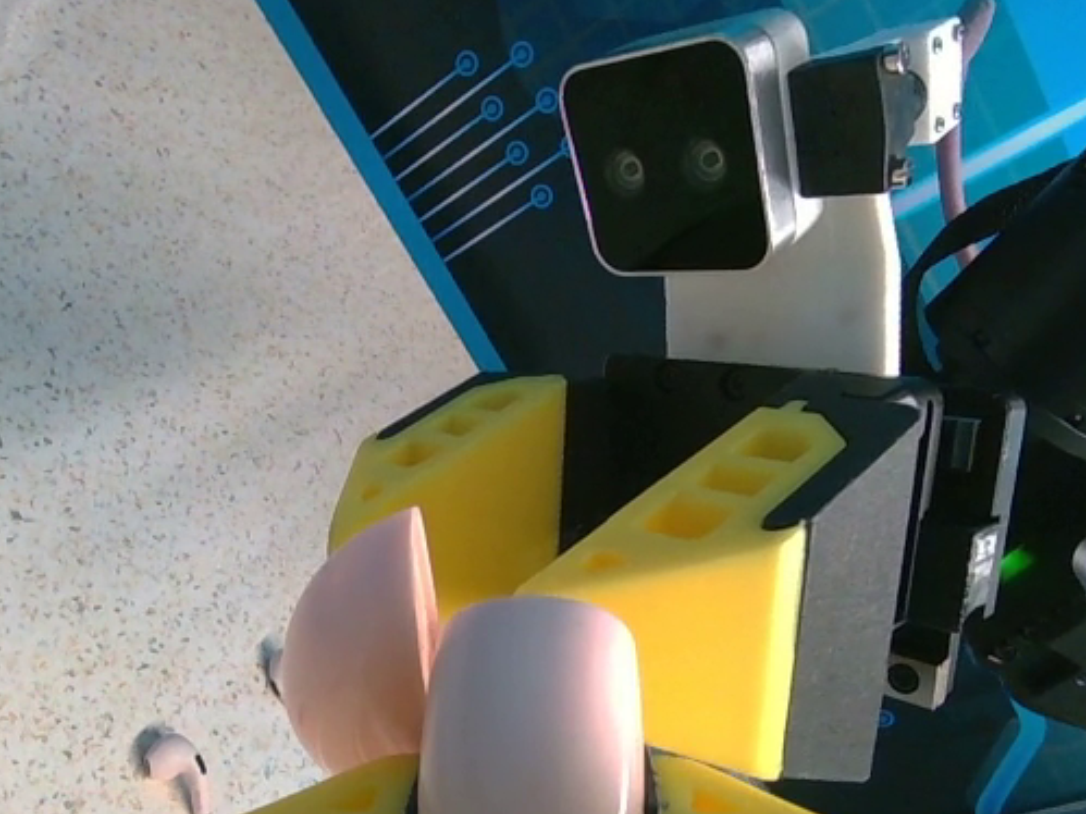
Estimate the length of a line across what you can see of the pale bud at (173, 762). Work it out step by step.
Real span ≈ 2.7 cm
Edge pixels: (151, 744), (209, 792)
Span in the image = √((209 - 151)² + (792 - 744)²) = 75 px
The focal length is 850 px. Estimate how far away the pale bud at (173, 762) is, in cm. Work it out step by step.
Depth = focal length × real span / span in the image = 850 × 2.7 / 75 = 30.6 cm
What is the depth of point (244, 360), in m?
0.423
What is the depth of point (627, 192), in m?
0.166
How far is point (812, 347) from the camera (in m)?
0.173
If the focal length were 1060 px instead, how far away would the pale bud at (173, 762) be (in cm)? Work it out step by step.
Depth = focal length × real span / span in the image = 1060 × 2.7 / 75 = 38.2 cm
